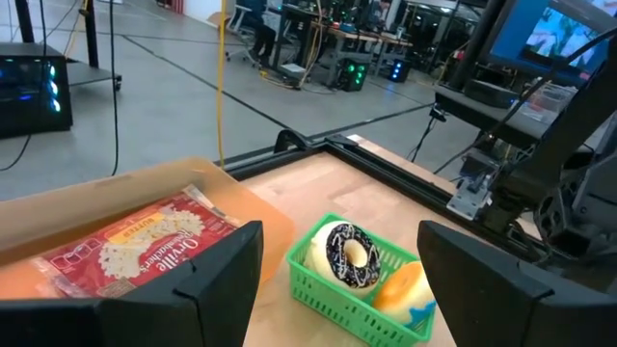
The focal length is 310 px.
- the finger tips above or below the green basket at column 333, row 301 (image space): Above
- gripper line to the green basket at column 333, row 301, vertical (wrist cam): Down 0.167 metres
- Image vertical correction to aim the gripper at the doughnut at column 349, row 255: Down
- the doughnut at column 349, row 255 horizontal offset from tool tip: Right 0.029 metres
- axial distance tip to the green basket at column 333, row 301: 0.154 metres
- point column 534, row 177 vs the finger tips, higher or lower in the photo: Higher
